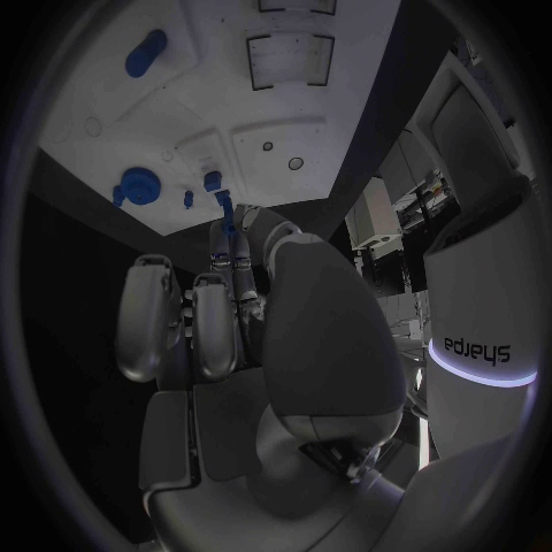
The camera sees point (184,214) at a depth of 25.9 centimetres.
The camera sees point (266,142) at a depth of 15.9 centimetres.
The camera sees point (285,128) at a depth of 14.5 centimetres.
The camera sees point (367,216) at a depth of 122.7 centimetres.
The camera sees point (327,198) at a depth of 30.4 centimetres.
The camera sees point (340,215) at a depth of 38.9 centimetres.
